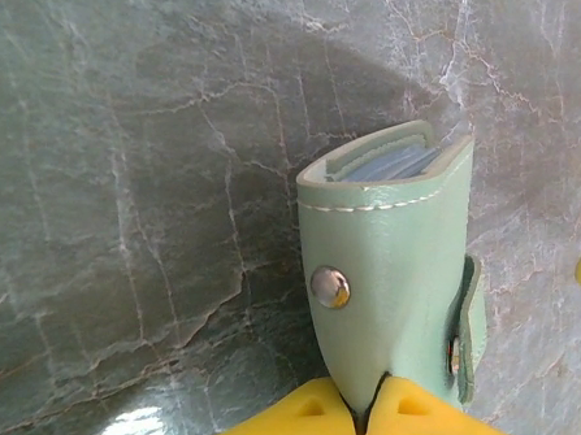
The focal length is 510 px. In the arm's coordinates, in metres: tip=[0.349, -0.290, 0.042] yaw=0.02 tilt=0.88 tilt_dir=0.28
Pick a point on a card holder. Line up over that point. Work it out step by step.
Card holder: pixel (393, 260)
Going straight down, the gripper lands at: (261, 360)
Gap right in the picture: about 0.001 m
Gap up in the picture: about 0.030 m
Picture right, in the arm's axes = (cos(yaw), sin(yaw)) = (cos(0.02), sin(0.02)) = (1.000, 0.020)
Picture up, in the arm's axes = (-sin(yaw), cos(yaw)) = (-0.020, 1.000)
Move = gap right * picture right + gap up * picture up = 0.001 * (1.000, 0.020) + 0.030 * (-0.020, 1.000) = (0.000, 0.030) m
New position = tip + move = (0.349, -0.290) + (0.000, 0.030) = (0.349, -0.260) m
Length of the move = sqrt(0.000^2 + 0.030^2) = 0.030 m
Lined up before moving (within 0.02 m)? 0.030 >= 0.02, so no
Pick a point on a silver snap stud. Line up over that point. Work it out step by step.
Silver snap stud: pixel (329, 287)
Going straight down, the gripper lands at: (261, 360)
Gap right in the picture: about -0.007 m, after correcting for the viewing angle (in raw pixels, the point is right of the landing spot)
Gap up in the picture: about 0.026 m
Picture right, in the arm's axes = (cos(yaw), sin(yaw)) = (cos(0.02), sin(0.02)) = (1.000, 0.020)
Picture up, in the arm's axes = (-sin(yaw), cos(yaw)) = (-0.020, 1.000)
Move = gap right * picture right + gap up * picture up = -0.007 * (1.000, 0.020) + 0.026 * (-0.020, 1.000) = (-0.008, 0.026) m
New position = tip + move = (0.349, -0.290) + (-0.008, 0.026) = (0.341, -0.264) m
Length of the move = sqrt((-0.008)^2 + 0.026^2) = 0.027 m
Lined up before moving (within 0.02 m)? 0.027 >= 0.02, so no
